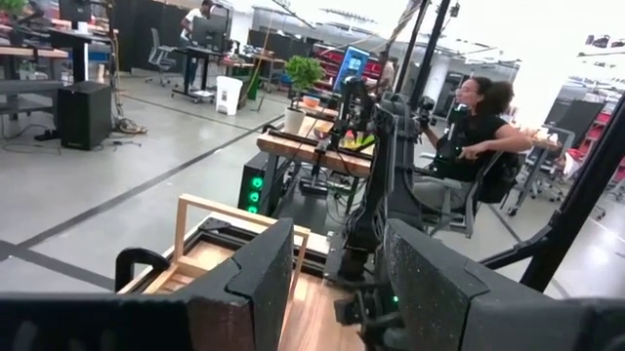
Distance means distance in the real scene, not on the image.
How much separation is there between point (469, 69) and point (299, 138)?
4.050m

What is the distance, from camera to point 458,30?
15.341ft

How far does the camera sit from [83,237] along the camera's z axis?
1948 millimetres

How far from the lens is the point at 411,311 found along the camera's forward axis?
83mm

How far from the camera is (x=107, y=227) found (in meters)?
2.086

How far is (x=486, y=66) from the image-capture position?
4.694 meters

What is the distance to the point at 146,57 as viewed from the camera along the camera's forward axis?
5.558 meters

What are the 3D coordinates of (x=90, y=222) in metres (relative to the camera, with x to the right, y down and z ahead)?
(-1.503, 0.300, 2.099)

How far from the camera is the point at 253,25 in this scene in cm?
533.6

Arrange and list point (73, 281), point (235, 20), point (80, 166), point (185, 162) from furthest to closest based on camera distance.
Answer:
point (235, 20) → point (185, 162) → point (80, 166) → point (73, 281)

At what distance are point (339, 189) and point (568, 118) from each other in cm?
377.9

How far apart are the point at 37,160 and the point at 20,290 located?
172.9cm

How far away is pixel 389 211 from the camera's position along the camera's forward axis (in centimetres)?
52.3

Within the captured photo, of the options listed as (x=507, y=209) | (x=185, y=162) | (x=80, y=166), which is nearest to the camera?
(x=80, y=166)

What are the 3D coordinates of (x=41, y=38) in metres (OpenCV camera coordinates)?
(-2.689, -1.378, 3.083)

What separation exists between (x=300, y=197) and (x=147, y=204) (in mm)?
1235

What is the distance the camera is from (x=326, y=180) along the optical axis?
299.1cm

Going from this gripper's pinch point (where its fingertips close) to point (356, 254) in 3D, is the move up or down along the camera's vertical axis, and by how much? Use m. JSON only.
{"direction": "down", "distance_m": 0.156}

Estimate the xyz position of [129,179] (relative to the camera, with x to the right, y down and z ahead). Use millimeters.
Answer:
(-1636, 16, 2777)

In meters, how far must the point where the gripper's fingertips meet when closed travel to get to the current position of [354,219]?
0.598

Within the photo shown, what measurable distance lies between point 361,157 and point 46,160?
2.791 metres

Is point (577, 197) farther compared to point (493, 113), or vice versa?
point (493, 113)

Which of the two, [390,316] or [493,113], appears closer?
[390,316]

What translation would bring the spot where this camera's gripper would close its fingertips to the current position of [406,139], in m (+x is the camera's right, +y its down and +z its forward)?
(0.160, -0.090, 0.473)

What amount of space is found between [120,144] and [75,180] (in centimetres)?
99.4

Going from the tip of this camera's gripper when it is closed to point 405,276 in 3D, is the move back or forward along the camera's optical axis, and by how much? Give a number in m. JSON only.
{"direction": "back", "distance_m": 0.023}

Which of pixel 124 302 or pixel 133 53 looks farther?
pixel 133 53
